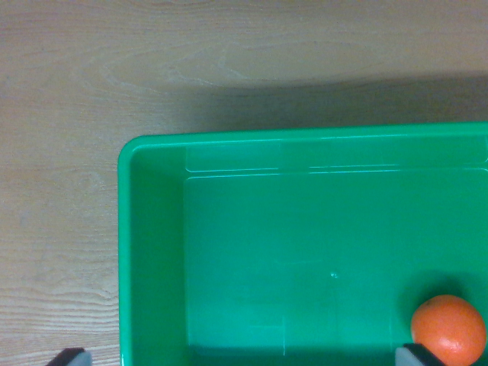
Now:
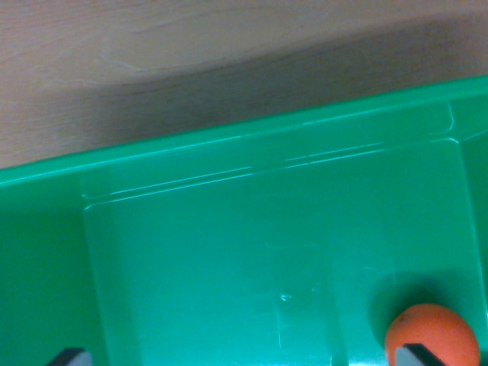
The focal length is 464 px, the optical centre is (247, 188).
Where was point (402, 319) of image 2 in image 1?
[427, 304]
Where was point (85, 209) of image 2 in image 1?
[186, 179]
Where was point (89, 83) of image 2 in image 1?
[204, 82]
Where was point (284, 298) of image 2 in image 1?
[333, 275]
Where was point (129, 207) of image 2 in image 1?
[219, 184]
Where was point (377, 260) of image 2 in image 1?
[412, 257]
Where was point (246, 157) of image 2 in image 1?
[327, 157]
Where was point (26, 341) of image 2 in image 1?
[146, 267]
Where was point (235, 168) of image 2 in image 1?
[310, 165]
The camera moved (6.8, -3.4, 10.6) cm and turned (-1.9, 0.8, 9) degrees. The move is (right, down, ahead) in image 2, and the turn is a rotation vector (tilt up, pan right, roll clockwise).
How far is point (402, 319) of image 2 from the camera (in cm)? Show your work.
In image 1: (427, 304)
Lens distortion: small
Without the rotation = (427, 304) rotated by (1.9, -0.8, -9) degrees = (433, 259)
Disparity in y = 259 - 319 = -60 px
Pixels from centre = 259 - 188 = 71 px
Depth = (focal length · move down - pixels from centre · move ahead) / disparity = (464 · (-3.4) - 71 · 10.6) / (-60) = (-1577.6 - 752.6) / (-60) = -2330.2 / (-60) = 38.8 cm
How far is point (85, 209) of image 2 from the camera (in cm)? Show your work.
In image 1: (186, 179)
Lens distortion: small
Without the rotation = (186, 179) rotated by (1.9, -0.8, -9) degrees = (178, 174)
Disparity in x = 178 - 85 = 93 px
Pixels from centre = 178 - 247 = -69 px
Depth = (focal length · move right - pixels from centre · move ahead) / disparity = (464 · 6.8 - (-69) · 10.6) / 93 = (3155.2 - (-731.4)) / 93 = 3886.6 / 93 = 41.8 cm
